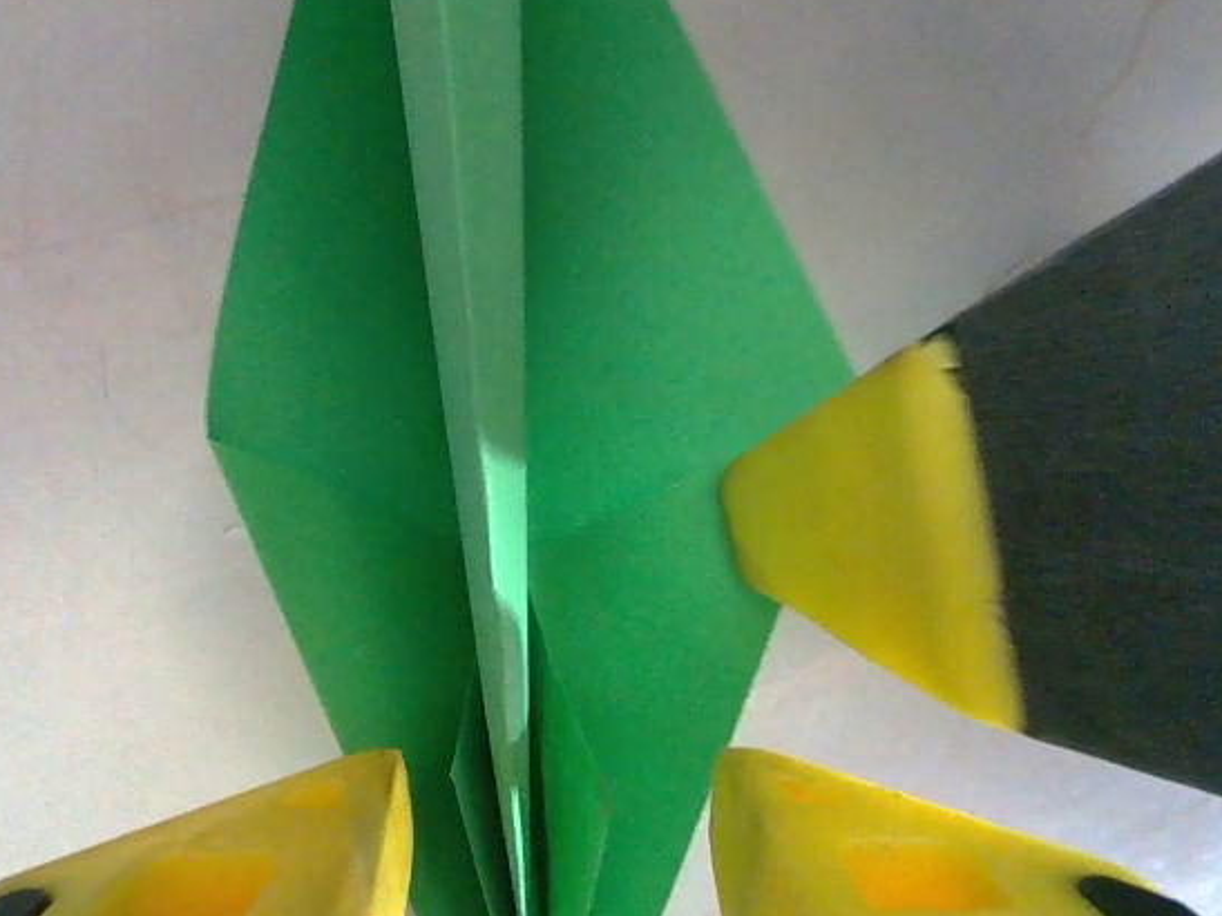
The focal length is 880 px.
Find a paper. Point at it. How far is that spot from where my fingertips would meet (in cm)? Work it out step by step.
Where the fingertips would meet: at (560, 794), depth ≈ 9.4 cm
Paper: at (389, 336), depth ≈ 10.2 cm
Ahead = object depth - fingertip depth = 10.2 - 9.4 = 0.8 cm
Right of the fingertips ≈ -2.0 cm
Down from the fingertips ≈ -5.0 cm
Total distance = √(ahead² + right² + down²) = √(0.8² + (-2.0)² + (-5.0)²) = 5.4 cm
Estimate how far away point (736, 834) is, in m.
0.08
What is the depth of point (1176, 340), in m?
0.06
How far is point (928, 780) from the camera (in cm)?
14.7
